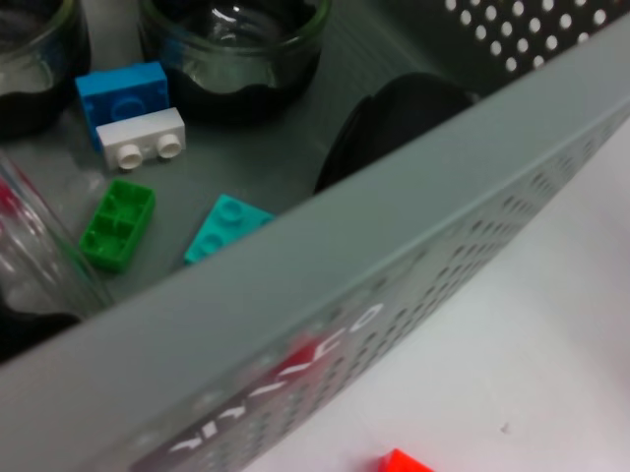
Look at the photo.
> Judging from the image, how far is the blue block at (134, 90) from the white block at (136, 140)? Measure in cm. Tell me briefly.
I get 1.8 centimetres.
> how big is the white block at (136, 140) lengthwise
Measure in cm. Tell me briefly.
around 3.1 centimetres
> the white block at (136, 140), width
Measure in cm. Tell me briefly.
That'd be about 1.8 centimetres.
